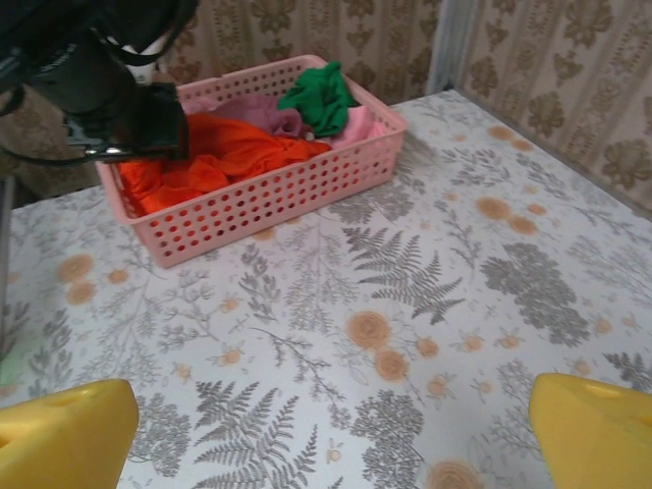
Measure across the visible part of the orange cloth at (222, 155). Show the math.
Real size ≈ 8.0 cm
Edges: (208, 114), (232, 182)
Apparent size = √((232 − 208)² + (182 − 114)²) = 72 px
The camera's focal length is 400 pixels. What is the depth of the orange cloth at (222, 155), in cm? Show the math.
Depth = focal length × real size / apparent size = 400 × 8.0 / 72 = 44.4 cm
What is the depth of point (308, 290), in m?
0.414
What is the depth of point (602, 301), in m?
0.401
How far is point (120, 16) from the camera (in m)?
0.252
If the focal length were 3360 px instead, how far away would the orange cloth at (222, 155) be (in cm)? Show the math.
Depth = focal length × real size / apparent size = 3360 × 8.0 / 72 = 373.3 cm
